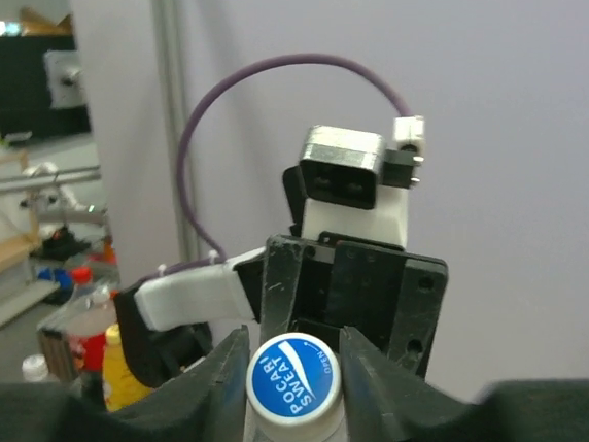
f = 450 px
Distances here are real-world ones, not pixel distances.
The distance of the spot at pixel <198, 51> from the spot at pixel <283, 21> is about 15 centimetres.
The distance of the spot at pixel <223, 131> from the spot at pixel <576, 53> is about 50 centimetres.
The z-distance from the camera to the spot at pixel <283, 21> is 64 centimetres.
Comparing how far the spot at pixel <198, 51> and the spot at pixel <154, 149> are from the camera, the farther is the spot at pixel <154, 149>.
In this photo, of the spot at pixel <123, 144> and the spot at pixel <223, 131>, the more distant one is the spot at pixel <123, 144>.
From where the picture was taken, the spot at pixel <576, 53> is about 53 centimetres away.
Seen from the camera, the spot at pixel <397, 59> lies at a depth of 60 centimetres.
